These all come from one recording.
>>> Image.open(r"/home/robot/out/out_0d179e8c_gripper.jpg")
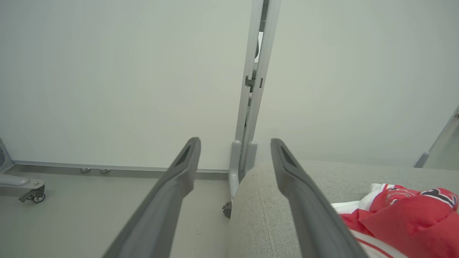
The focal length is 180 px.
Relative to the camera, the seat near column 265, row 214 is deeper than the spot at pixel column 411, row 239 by 14.7 centimeters.
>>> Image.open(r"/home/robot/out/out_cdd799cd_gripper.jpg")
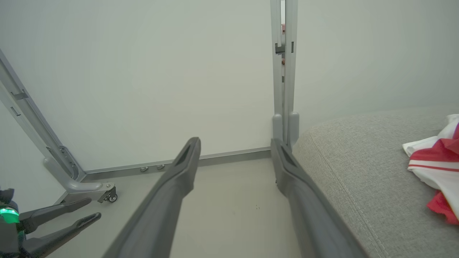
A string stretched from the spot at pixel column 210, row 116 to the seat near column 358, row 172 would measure 51.2 centimeters.
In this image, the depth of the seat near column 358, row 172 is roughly 26.3 centimeters.
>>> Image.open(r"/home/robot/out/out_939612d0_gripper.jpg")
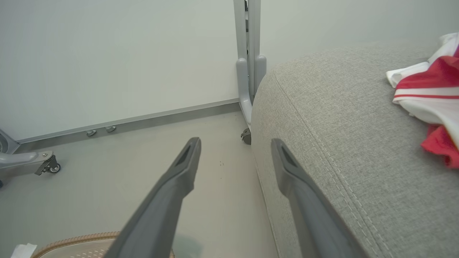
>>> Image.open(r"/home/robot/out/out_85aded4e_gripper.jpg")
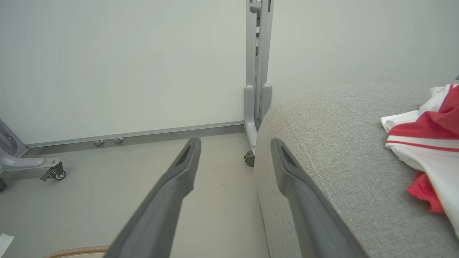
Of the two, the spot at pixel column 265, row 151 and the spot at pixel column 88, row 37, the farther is the spot at pixel column 88, row 37.
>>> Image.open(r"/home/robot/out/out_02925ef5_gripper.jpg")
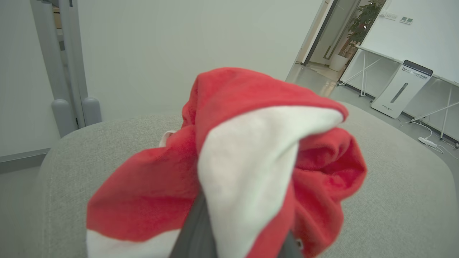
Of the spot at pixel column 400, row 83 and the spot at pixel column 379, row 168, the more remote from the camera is the spot at pixel column 400, row 83.
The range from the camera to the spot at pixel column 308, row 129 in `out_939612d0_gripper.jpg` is 20.3 centimeters.
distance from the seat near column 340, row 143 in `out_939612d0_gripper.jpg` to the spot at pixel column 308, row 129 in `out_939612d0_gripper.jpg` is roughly 3.9 centimeters
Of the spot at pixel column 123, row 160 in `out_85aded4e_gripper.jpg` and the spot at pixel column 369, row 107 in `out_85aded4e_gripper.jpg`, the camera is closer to the spot at pixel column 369, row 107 in `out_85aded4e_gripper.jpg`.
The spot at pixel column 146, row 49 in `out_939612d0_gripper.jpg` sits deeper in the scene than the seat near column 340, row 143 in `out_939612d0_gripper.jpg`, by 34.1 centimeters.
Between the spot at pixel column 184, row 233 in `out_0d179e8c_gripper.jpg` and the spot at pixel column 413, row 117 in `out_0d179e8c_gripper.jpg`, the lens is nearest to the spot at pixel column 184, row 233 in `out_0d179e8c_gripper.jpg`.
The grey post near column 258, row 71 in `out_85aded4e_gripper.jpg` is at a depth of 59.7 centimeters.
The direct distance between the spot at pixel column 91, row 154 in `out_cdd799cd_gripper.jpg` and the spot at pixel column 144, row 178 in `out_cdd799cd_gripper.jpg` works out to 25.0 centimeters.
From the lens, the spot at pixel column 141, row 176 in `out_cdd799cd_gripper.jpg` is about 82.1 centimeters away.
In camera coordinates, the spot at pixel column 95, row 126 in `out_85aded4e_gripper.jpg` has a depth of 64.4 centimeters.
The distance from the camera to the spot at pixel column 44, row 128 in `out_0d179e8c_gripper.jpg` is 60.3 centimeters.
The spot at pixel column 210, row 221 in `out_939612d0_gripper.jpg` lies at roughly 43.0 centimeters from the camera.
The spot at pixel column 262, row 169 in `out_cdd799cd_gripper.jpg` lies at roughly 74.8 centimeters from the camera.
